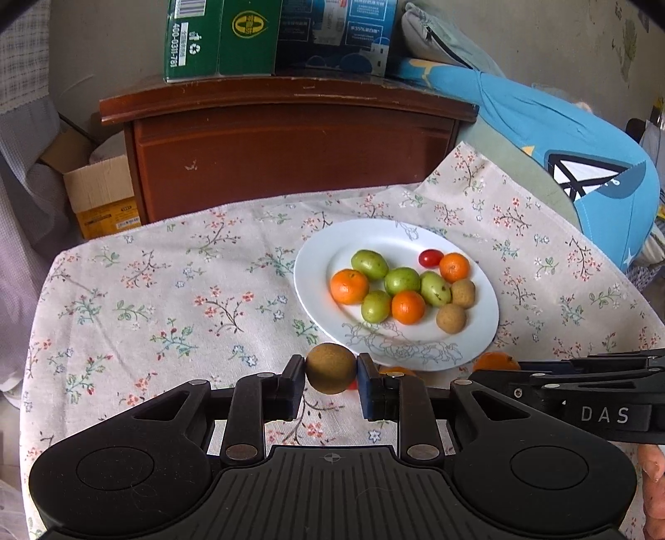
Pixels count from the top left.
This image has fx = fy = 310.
| the white plate seen at (332, 245) depth | 32.2 centimetres |
| camera-nearest of the floral cloth seen at (166, 299) and the longan seen at (331, 367) | the longan |
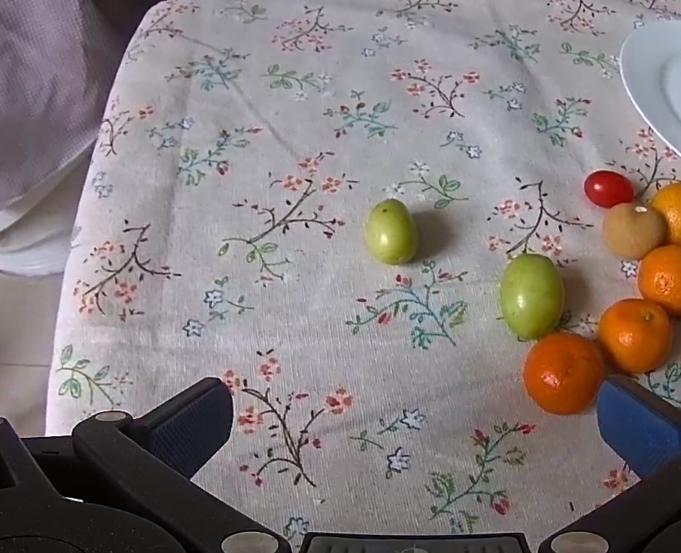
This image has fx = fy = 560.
| the orange seen at (563, 371) depth | 19.4 centimetres |
| camera-nearest of the point at (273, 125) and the point at (523, 288) | the point at (523, 288) |
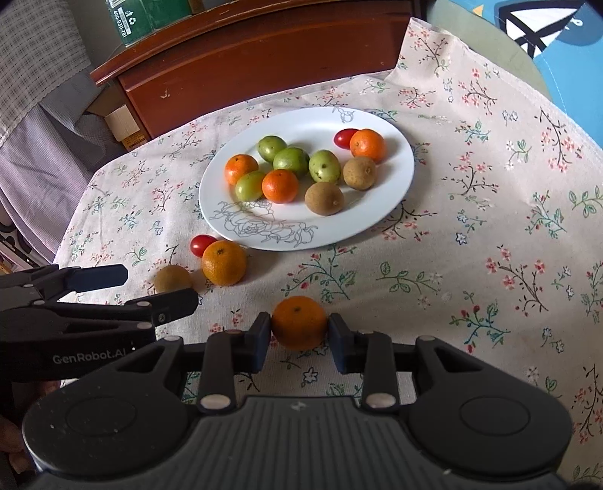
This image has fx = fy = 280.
| the brown fruit seen at (172, 277) depth | 19.7 centimetres |
| camera-nearest of the point at (377, 343) and the point at (479, 195) | the point at (377, 343) |
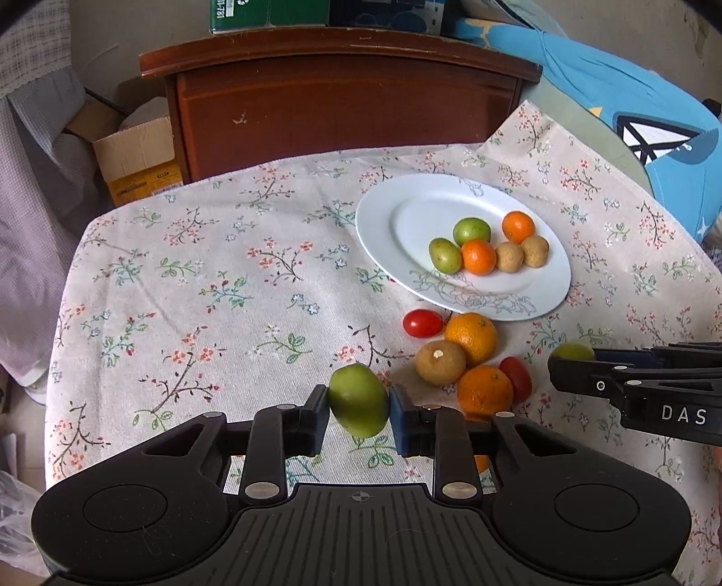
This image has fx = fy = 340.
| the cardboard box seen at (135, 157) depth | 36.1 centimetres |
| camera-nearest of the dark wooden cabinet seen at (342, 104) and the brown fruit seen at (440, 362) | the brown fruit |
